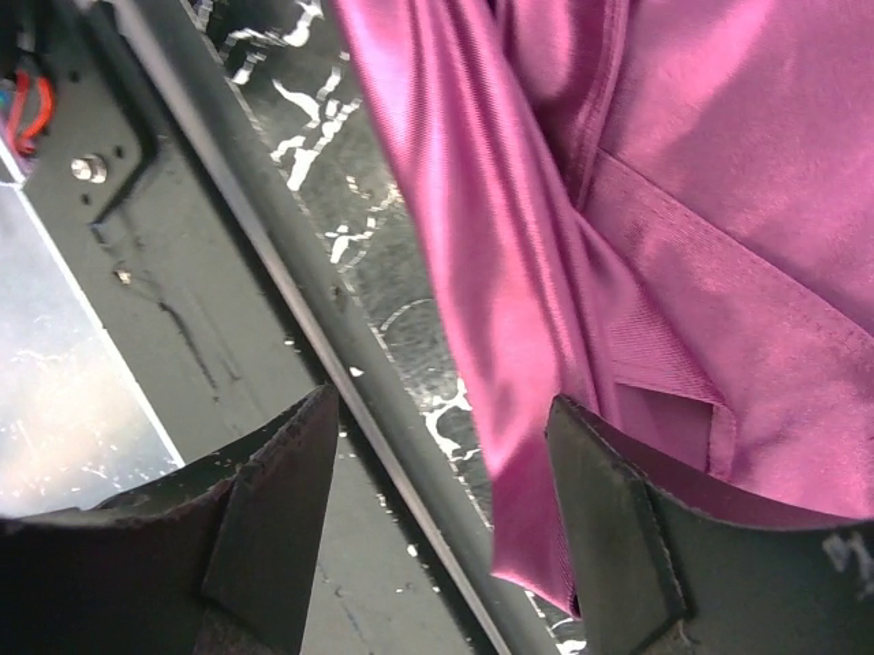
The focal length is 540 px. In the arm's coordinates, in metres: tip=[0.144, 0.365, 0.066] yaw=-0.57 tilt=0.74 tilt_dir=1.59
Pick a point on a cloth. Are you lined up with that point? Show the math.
Cloth: pixel (635, 178)
Going straight down, the gripper lands at: (476, 371)
Error right in the image ≈ 0.041 m
Error up in the image ≈ 0.061 m
Image right, in the arm's axes = (cos(yaw), sin(yaw)) = (cos(-0.57), sin(-0.57)) = (0.842, -0.540)
Image up, in the arm's axes = (-sin(yaw), cos(yaw)) = (0.540, 0.842)
Move = error right * image right + error up * image up = 0.041 * (0.842, -0.540) + 0.061 * (0.540, 0.842) = (0.067, 0.029) m
Goal = tip + move = (0.144, 0.365) + (0.067, 0.029) = (0.211, 0.394) m
Distance to move = sqrt(0.067^2 + 0.029^2) = 0.073 m
Lined up (within 0.02 m)? 0.073 >= 0.02, so no
